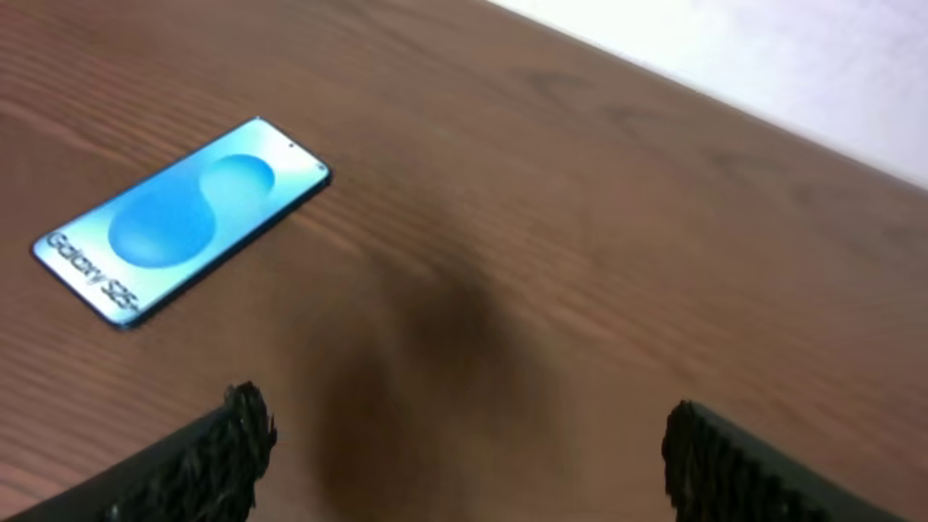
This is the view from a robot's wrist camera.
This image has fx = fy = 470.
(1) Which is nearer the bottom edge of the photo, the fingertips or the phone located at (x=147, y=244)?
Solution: The fingertips are closer to the bottom edge than the phone located at (x=147, y=244).
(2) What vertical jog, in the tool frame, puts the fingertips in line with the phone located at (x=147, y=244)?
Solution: Shift 3.8 centimetres down.
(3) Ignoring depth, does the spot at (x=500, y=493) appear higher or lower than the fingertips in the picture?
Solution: In the picture, the spot at (x=500, y=493) appears lower than the fingertips.
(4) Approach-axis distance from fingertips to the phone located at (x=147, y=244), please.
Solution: 17.6 centimetres or so.
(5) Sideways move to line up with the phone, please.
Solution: Roughly 18.6 centimetres to the left.
